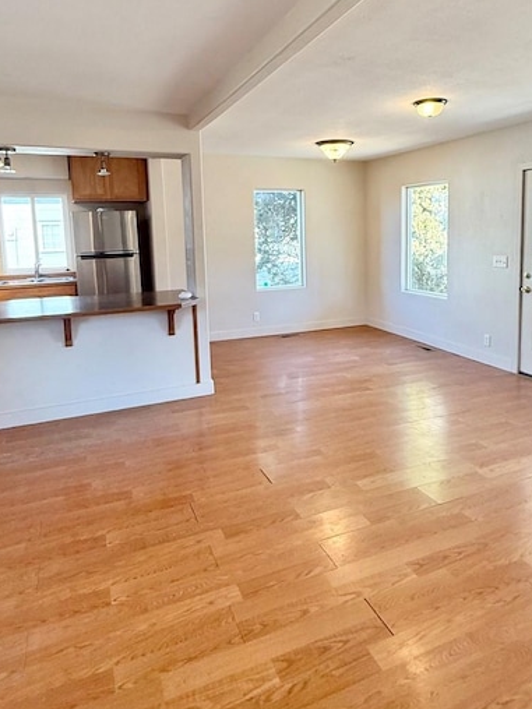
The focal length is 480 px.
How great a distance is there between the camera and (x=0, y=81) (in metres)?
3.00

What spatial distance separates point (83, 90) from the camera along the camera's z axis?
3173 mm

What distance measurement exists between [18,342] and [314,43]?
9.97 ft

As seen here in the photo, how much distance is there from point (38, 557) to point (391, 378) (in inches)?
133

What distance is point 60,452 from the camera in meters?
3.47

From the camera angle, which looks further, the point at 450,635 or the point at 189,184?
the point at 189,184

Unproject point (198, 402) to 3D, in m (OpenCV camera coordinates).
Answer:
(-0.58, 0.38, 4.36)

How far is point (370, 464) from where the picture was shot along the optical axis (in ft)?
10.3

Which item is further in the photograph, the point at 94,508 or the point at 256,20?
the point at 94,508

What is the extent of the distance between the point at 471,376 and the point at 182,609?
371 cm

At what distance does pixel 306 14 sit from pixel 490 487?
103 inches

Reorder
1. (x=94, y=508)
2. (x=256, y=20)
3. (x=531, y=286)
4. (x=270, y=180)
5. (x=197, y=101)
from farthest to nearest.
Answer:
1. (x=270, y=180)
2. (x=531, y=286)
3. (x=197, y=101)
4. (x=94, y=508)
5. (x=256, y=20)

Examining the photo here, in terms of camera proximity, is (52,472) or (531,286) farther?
(531,286)

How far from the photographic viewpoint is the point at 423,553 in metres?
2.30

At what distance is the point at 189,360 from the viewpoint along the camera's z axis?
4.43 meters

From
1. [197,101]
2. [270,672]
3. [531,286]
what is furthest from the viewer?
[531,286]

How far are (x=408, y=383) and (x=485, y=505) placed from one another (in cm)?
211

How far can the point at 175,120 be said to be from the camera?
3.84 meters

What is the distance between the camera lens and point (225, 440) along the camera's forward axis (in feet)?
11.7

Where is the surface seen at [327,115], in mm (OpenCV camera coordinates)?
(527, -2052, 3845)

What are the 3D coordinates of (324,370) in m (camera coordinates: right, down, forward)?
(0.63, 0.13, 5.13)

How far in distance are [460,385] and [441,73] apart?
277 cm

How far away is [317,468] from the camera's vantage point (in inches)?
123
